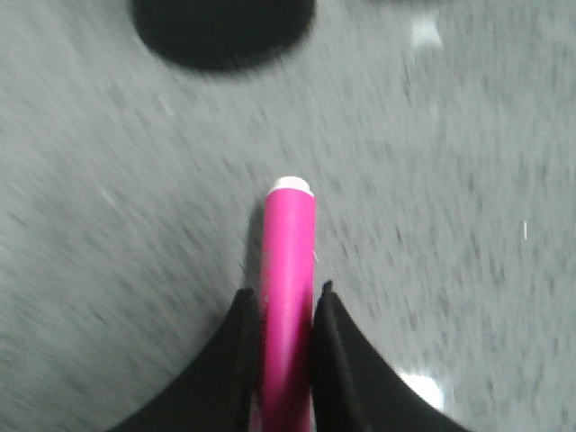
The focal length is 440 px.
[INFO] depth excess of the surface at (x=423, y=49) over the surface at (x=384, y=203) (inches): 1.2
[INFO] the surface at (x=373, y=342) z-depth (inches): 5.8
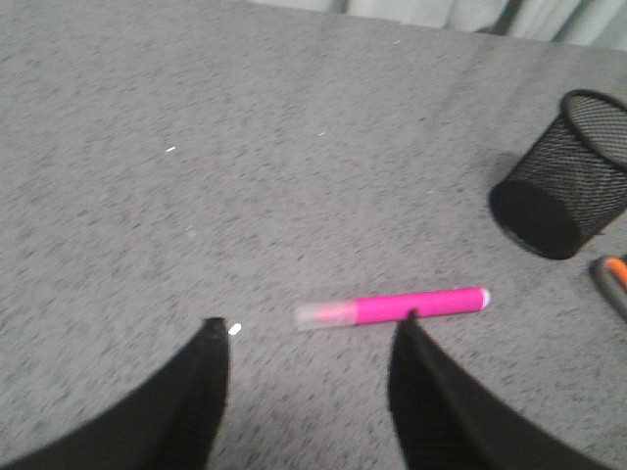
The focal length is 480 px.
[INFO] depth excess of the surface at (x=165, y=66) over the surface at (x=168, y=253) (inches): 4.4
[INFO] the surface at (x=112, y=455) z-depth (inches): 2.5
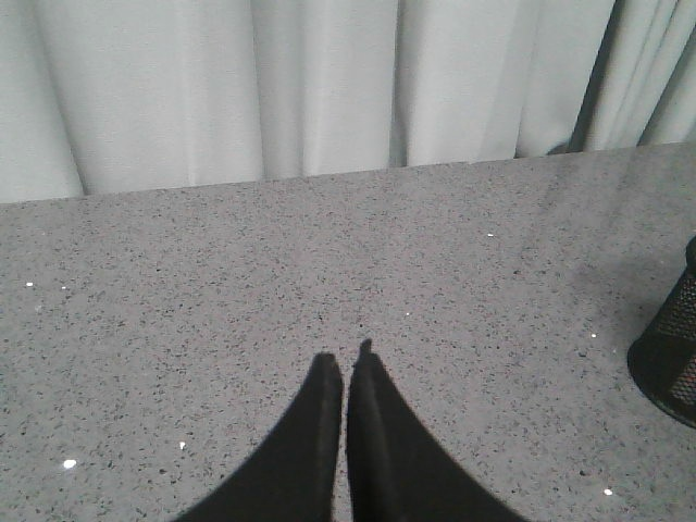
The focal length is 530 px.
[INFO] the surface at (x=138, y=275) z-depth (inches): 15.8
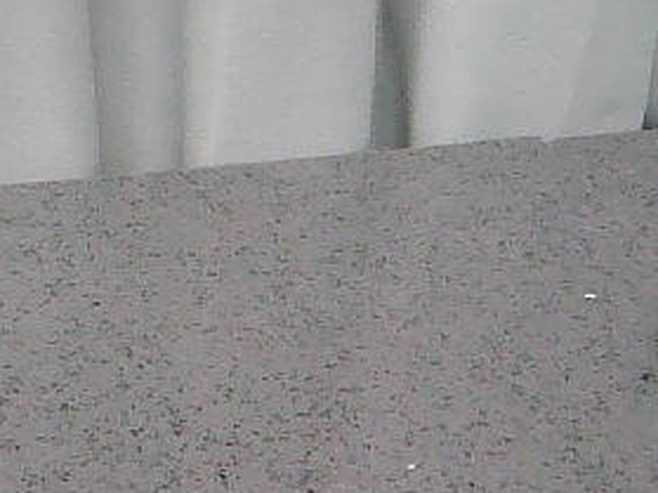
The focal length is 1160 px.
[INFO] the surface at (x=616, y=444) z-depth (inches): 16.3
